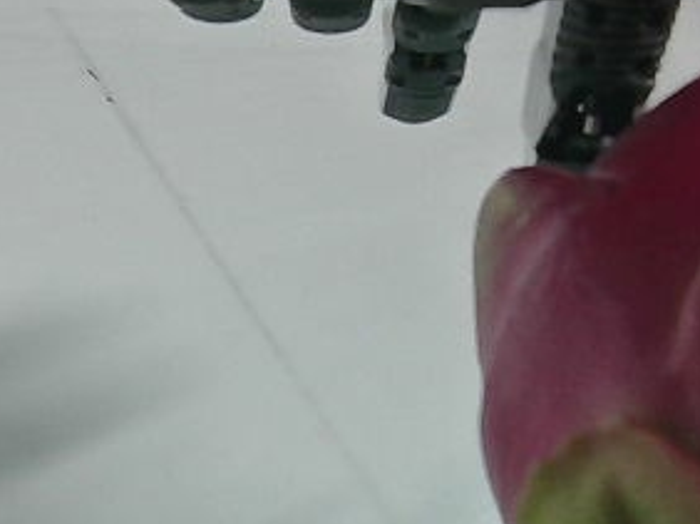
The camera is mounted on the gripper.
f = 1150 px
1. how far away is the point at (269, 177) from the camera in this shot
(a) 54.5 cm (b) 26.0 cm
(a)
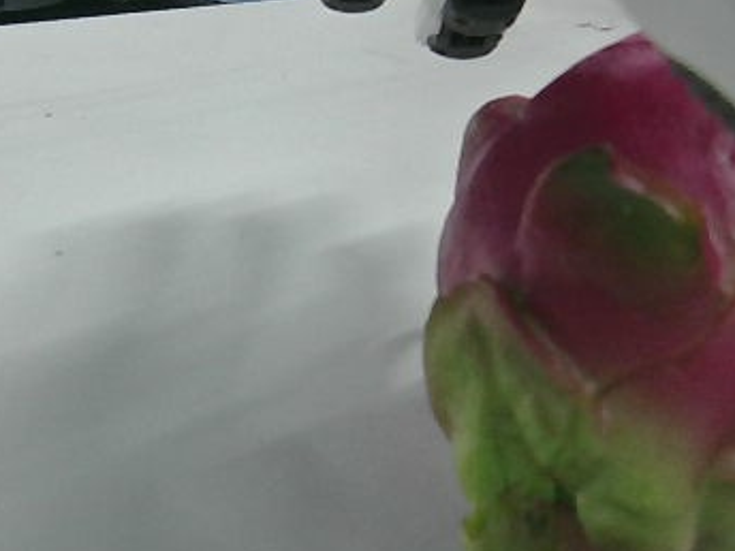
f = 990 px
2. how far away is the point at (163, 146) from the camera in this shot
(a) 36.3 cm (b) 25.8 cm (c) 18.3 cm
(a)
